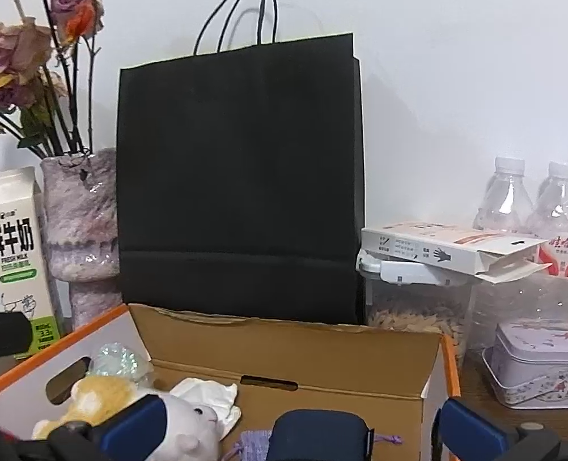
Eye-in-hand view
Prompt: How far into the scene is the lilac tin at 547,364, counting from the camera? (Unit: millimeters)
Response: 306 millimeters

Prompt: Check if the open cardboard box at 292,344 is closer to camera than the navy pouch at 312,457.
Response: no

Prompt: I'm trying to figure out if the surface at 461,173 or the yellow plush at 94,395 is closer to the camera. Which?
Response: the yellow plush at 94,395

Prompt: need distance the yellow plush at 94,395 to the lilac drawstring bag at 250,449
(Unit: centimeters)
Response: 12.1 centimeters

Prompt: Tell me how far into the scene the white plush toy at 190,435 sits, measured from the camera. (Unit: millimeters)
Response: 247 millimeters

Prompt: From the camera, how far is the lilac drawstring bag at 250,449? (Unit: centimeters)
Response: 27.7 centimeters

